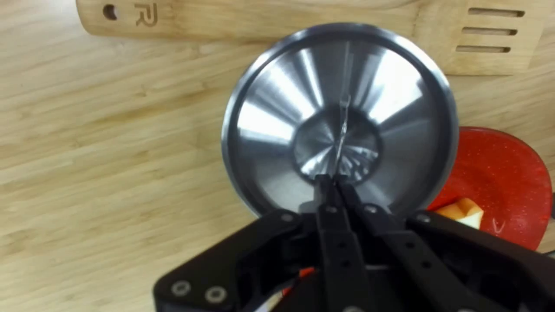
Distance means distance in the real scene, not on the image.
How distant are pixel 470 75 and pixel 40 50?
286 mm

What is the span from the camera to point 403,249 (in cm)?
9.5

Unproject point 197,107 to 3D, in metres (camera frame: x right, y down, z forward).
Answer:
(-0.054, -0.033, 0.212)

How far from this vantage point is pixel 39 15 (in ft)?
0.563

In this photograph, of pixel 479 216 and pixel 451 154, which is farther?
pixel 479 216

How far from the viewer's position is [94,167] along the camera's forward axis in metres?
0.219

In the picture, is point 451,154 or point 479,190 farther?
point 479,190

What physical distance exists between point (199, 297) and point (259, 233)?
3.2cm

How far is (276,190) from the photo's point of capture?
19.1 cm

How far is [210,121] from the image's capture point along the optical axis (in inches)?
8.64

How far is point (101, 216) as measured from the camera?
0.239 meters

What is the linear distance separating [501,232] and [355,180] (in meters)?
0.227

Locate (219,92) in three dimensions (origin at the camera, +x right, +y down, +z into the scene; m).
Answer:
(-0.039, -0.043, 0.211)

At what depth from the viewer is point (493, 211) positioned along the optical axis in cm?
30.5

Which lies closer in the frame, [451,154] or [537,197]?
[451,154]

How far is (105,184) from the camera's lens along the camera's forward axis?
22.7 cm

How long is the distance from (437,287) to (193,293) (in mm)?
61

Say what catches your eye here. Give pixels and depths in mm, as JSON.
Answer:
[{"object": "spatula", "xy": [303, 13], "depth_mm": 195}, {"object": "tilted lid", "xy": [322, 108], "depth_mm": 178}, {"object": "plate", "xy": [507, 173], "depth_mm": 277}]
